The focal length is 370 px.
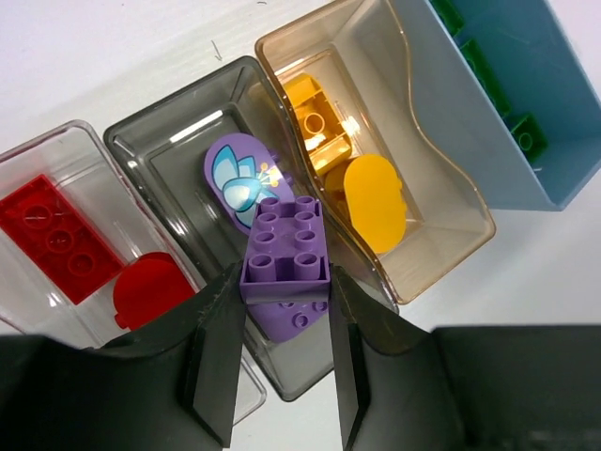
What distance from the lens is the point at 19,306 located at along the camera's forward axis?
8.18 inches

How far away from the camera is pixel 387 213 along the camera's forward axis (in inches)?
9.22

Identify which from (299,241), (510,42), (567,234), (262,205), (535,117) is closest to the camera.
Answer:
(299,241)

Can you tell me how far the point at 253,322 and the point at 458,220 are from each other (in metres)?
0.155

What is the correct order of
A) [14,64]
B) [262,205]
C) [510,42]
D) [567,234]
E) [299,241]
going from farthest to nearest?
[567,234] → [510,42] → [14,64] → [262,205] → [299,241]

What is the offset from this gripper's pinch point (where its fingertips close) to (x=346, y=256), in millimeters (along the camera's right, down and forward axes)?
(32, 0, 74)

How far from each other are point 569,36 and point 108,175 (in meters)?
0.385

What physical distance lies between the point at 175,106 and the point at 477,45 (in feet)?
0.743

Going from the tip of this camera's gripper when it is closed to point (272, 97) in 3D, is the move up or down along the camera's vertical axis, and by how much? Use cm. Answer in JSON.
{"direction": "up", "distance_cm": 8.2}

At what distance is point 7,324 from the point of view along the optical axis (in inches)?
8.13

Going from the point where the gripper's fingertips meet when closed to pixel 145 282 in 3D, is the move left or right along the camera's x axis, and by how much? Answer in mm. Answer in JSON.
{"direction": "left", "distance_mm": 78}

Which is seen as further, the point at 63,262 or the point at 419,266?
the point at 419,266

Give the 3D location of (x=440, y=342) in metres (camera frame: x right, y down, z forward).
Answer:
(0.013, 0.011, 0.035)

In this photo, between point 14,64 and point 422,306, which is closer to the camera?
point 14,64

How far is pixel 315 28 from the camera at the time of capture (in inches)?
7.88

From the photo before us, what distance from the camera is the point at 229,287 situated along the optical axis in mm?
114

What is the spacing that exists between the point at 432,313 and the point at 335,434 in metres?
0.117

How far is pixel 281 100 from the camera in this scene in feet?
0.598

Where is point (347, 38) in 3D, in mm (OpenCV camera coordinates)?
(30, -126, 247)

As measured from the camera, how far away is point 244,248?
24.4 centimetres

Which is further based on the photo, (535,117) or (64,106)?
(535,117)

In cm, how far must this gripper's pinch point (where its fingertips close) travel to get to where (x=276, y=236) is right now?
1.5

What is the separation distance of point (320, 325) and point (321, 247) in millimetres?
105

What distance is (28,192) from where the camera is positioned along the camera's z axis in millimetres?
186

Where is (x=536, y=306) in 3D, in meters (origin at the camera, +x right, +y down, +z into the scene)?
(0.205, 0.071, 0.322)

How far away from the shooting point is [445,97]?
228 mm

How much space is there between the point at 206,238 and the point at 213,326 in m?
0.154
